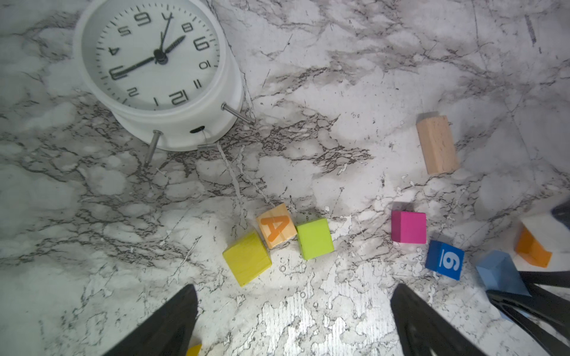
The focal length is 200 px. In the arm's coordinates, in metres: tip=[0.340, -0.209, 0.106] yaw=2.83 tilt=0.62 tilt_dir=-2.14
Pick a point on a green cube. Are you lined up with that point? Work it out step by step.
Green cube: pixel (314, 239)
Spot straight below the gripper: (272, 253)
Error right in the image ~ 0.037 m
Error up in the image ~ 0.013 m
Image right, in the arm's axes = (cos(yaw), sin(yaw)) = (cos(2.83), sin(2.83)) = (-0.952, 0.307)
Image up, in the arm's axes = (-sin(yaw), cos(yaw)) = (-0.307, -0.952)
Move = error right * image right + error up * image up = 0.037 * (-0.952, 0.307) + 0.013 * (-0.307, -0.952) = (-0.039, -0.001) m
New position = tip + move = (0.340, -0.209) + (-0.039, -0.001) = (0.301, -0.210) m
Distance to move = sqrt((-0.039)**2 + (-0.001)**2) = 0.039 m
Lined up (within 0.02 m)? 0.039 >= 0.02, so no
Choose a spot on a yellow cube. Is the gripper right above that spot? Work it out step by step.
Yellow cube: pixel (246, 259)
Spot straight below the gripper: (272, 253)
Error right in the image ~ -0.024 m
Error up in the image ~ 0.003 m
Image right, in the arm's axes = (cos(yaw), sin(yaw)) = (cos(2.83), sin(2.83)) = (-0.952, 0.307)
Image up, in the arm's axes = (-sin(yaw), cos(yaw)) = (-0.307, -0.952)
Move = error right * image right + error up * image up = -0.024 * (-0.952, 0.307) + 0.003 * (-0.307, -0.952) = (0.022, -0.010) m
New position = tip + move = (0.340, -0.209) + (0.022, -0.010) = (0.362, -0.219) m
Distance to move = sqrt(0.022**2 + (-0.010)**2) = 0.024 m
Lined up (within 0.02 m)? 0.024 >= 0.02, so no
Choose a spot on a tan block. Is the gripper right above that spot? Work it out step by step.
Tan block: pixel (436, 144)
Spot straight below the gripper: (272, 253)
Error right in the image ~ 0.175 m
Error up in the image ~ 0.105 m
Image right, in the arm's axes = (cos(yaw), sin(yaw)) = (cos(2.83), sin(2.83)) = (-0.952, 0.307)
Image up, in the arm's axes = (-sin(yaw), cos(yaw)) = (-0.307, -0.952)
Move = error right * image right + error up * image up = 0.175 * (-0.952, 0.307) + 0.105 * (-0.307, -0.952) = (-0.199, -0.046) m
New position = tip + move = (0.340, -0.209) + (-0.199, -0.046) = (0.141, -0.255) m
Distance to move = sqrt((-0.199)**2 + (-0.046)**2) = 0.204 m
Lined up (within 0.02 m)? 0.204 >= 0.02, so no
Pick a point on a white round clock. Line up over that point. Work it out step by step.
White round clock: pixel (154, 62)
Spot straight below the gripper: (272, 253)
Error right in the image ~ -0.094 m
Error up in the image ~ 0.142 m
Image right, in the arm's axes = (cos(yaw), sin(yaw)) = (cos(2.83), sin(2.83)) = (-0.952, 0.307)
Image up, in the arm's axes = (-sin(yaw), cos(yaw)) = (-0.307, -0.952)
Move = error right * image right + error up * image up = -0.094 * (-0.952, 0.307) + 0.142 * (-0.307, -0.952) = (0.046, -0.164) m
New position = tip + move = (0.340, -0.209) + (0.046, -0.164) = (0.386, -0.373) m
Distance to move = sqrt(0.046**2 + (-0.164)**2) = 0.170 m
Lined up to begin with (within 0.02 m)? 0.170 >= 0.02, so no
